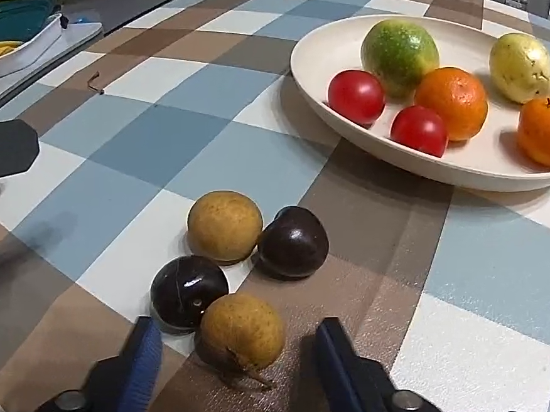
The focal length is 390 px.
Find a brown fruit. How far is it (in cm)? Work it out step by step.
Location: (224, 222)
Endpoints: (189, 211), (257, 240)
Apparent size = √((257 - 189)² + (240 - 211)²) = 74 px
Actual size ≈ 2.8 cm
Distance from the camera = focal length · actual size / apparent size = 390 · 2.8 / 74 = 14.8 cm
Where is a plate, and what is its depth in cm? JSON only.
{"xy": [482, 157], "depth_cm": 17.3}
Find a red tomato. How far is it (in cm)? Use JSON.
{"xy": [419, 128], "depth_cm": 15.4}
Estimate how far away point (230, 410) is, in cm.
11.8
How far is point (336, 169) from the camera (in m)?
0.185
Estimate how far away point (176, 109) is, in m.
0.242
